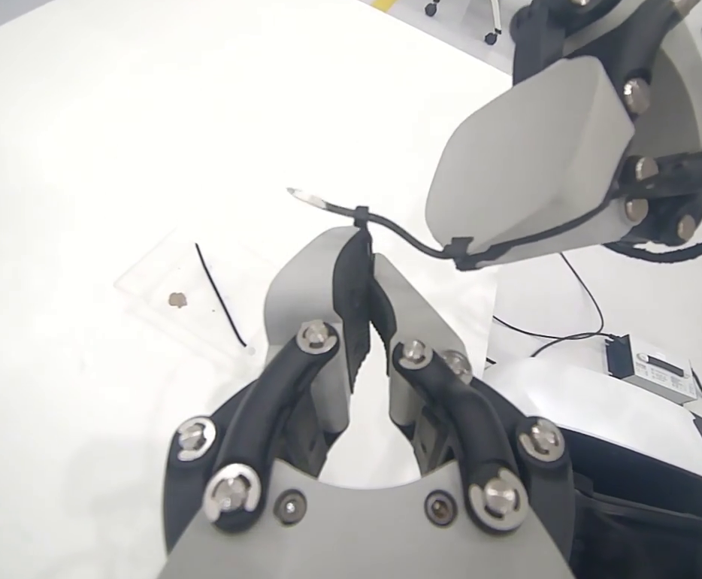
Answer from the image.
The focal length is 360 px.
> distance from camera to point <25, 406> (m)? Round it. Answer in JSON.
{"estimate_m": 0.22}
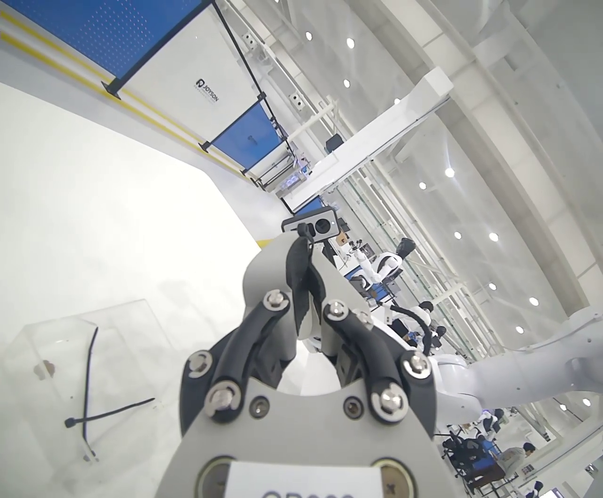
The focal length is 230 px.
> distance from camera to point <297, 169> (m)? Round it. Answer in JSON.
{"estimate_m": 5.27}
